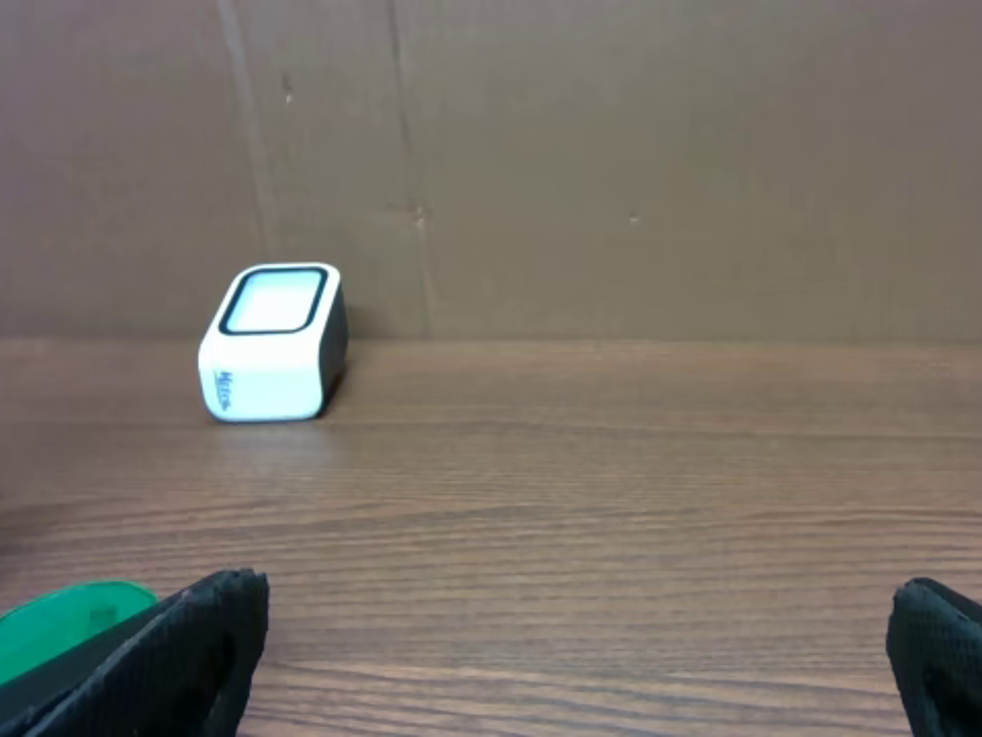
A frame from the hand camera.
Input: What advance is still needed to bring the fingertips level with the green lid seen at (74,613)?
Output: roughly 3.9 in
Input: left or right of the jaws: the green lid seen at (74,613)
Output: left
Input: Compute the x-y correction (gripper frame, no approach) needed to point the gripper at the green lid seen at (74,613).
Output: left 6.8 in and down 4.0 in
